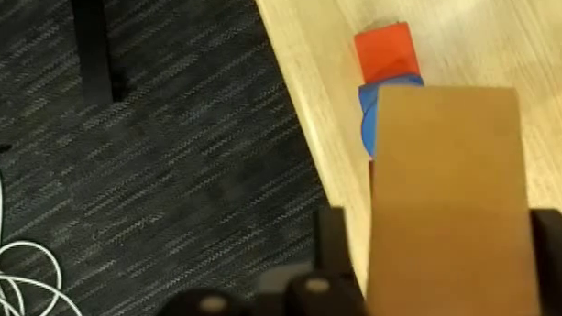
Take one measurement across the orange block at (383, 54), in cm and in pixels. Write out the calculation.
Physical size ≈ 3.7 cm
Edges: (360, 60), (414, 47)
Apparent size = sqrt((414 - 360)^2 + (60 - 47)^2) = 56 px
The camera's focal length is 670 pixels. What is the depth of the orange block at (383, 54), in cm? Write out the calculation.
Distance from the camera = focal length * physical size / apparent size = 670 * 3.7 / 56 = 44.3 cm
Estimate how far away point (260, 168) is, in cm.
147.8
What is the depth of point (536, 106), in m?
0.485
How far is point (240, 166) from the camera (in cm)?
147.8
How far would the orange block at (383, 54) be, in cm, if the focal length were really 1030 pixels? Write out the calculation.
Distance from the camera = focal length * physical size / apparent size = 1030 * 3.7 / 56 = 68.1 cm
